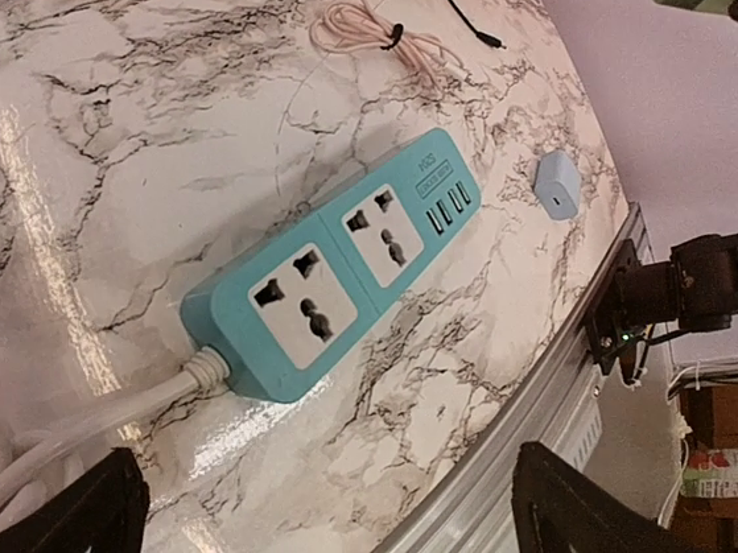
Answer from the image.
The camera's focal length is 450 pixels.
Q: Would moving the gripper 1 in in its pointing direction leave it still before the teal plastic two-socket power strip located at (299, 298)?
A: yes
